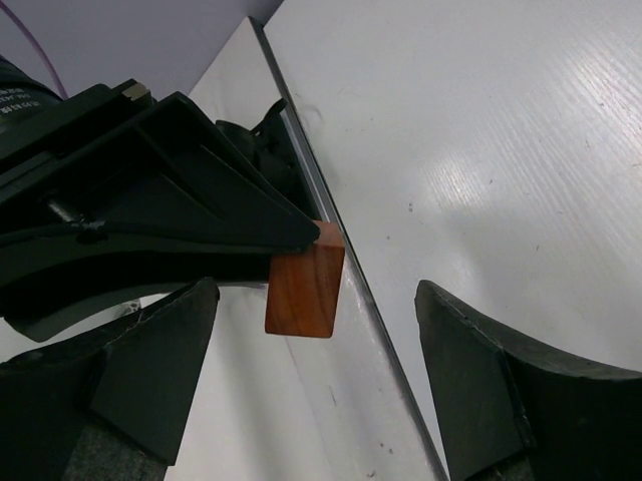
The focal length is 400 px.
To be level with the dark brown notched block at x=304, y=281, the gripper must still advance 0.4 in.
